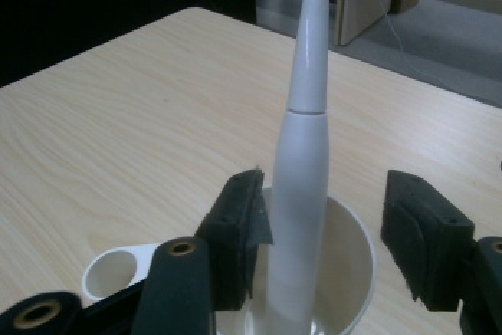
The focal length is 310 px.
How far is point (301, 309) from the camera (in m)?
0.15
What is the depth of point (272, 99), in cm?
36.6
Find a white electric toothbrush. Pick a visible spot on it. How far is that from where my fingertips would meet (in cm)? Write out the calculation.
Where the fingertips would meet: at (319, 190), depth ≈ 11.2 cm
White electric toothbrush: at (299, 183), depth ≈ 12.5 cm
Ahead = object depth − fingertip depth = 12.5 − 11.2 = 1.3 cm
Right of the fingertips ≈ -0.7 cm
Down from the fingertips ≈ -0.2 cm
Total distance = √(ahead² + right² + down²) = √(1.3² + (-0.7)² + (-0.2)²) = 1.5 cm
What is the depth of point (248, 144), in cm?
31.7
